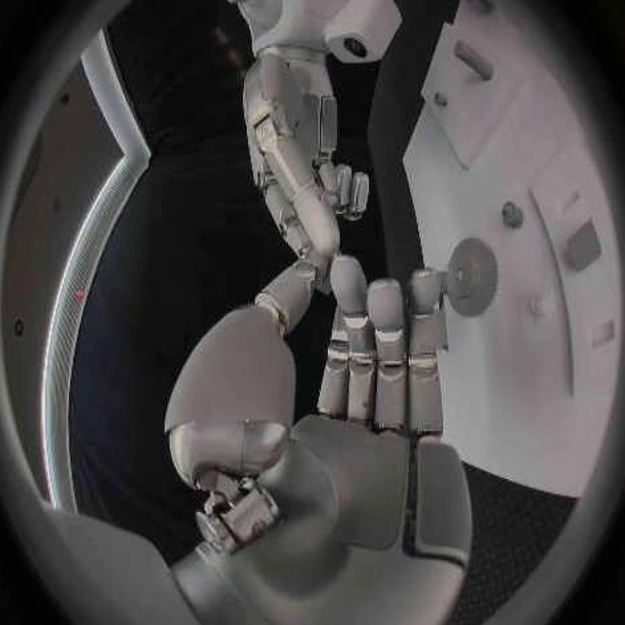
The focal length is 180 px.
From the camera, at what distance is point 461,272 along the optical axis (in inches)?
5.13

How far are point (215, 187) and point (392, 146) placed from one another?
0.854 m

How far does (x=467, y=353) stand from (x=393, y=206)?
1.014 feet

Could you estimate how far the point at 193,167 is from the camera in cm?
84.5

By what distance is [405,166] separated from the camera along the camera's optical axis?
26.6 centimetres

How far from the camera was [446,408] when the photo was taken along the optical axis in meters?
0.156

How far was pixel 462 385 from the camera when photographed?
13.6cm

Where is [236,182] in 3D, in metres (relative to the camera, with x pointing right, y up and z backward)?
(-0.387, 0.533, -0.773)

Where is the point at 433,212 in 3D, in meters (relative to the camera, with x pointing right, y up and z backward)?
(0.165, 0.109, -0.196)

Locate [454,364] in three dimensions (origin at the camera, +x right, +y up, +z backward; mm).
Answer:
(153, -45, -153)

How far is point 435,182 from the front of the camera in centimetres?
18.2

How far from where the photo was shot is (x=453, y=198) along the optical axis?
152 millimetres

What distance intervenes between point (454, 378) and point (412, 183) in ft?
0.840

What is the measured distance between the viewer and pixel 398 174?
30.5cm

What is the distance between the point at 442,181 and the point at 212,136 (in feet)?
4.709

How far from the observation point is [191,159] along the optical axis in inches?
34.47

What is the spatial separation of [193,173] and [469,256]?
4.271 feet
